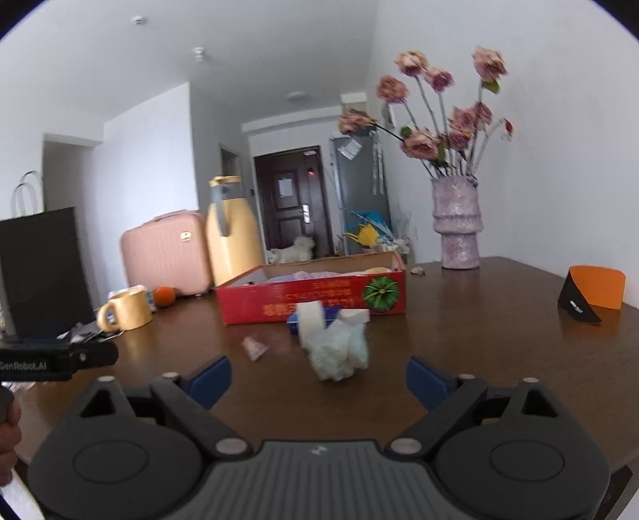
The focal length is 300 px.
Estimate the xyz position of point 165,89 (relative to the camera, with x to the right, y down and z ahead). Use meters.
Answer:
(-1.771, -2.255, 2.492)

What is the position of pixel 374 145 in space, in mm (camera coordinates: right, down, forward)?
(602, -1595, 3028)

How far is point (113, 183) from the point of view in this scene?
2.819m

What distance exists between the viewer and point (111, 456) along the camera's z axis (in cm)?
4.6

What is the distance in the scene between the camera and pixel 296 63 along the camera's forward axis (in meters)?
2.604

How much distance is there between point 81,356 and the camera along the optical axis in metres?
0.146

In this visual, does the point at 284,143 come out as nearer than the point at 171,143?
No

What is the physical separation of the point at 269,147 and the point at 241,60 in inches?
94.39

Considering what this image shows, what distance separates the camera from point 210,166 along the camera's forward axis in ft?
10.515

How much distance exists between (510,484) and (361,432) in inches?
7.62

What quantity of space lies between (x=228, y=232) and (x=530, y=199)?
0.793 m

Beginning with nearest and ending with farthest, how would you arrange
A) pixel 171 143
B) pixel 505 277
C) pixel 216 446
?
pixel 216 446
pixel 505 277
pixel 171 143

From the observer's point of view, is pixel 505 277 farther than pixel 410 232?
No

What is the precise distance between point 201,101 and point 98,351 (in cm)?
374.6

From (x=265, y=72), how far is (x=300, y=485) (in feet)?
12.113

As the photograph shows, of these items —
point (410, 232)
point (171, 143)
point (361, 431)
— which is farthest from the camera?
point (171, 143)

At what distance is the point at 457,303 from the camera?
1.557ft

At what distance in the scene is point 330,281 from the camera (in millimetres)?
470

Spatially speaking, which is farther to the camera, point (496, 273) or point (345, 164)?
point (345, 164)

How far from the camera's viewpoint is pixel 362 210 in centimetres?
324.6

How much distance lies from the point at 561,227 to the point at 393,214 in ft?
8.407

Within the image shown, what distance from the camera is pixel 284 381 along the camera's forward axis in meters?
0.314

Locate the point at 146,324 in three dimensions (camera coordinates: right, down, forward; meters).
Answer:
(-0.402, 0.085, 0.600)
